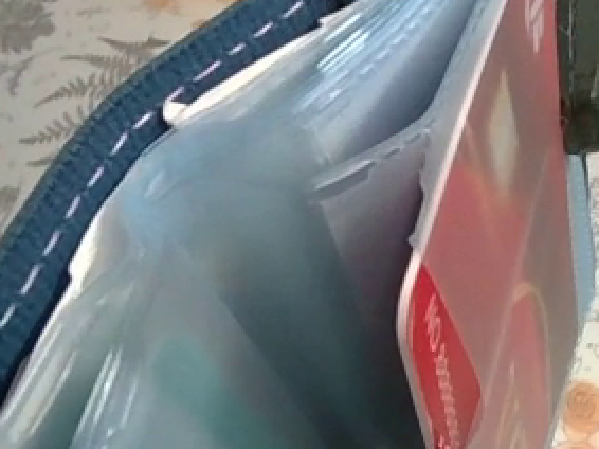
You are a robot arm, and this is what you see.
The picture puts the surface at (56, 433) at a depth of 2.8 inches.
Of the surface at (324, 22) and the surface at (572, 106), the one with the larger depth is the surface at (572, 106).
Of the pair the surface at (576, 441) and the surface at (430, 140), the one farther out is the surface at (576, 441).
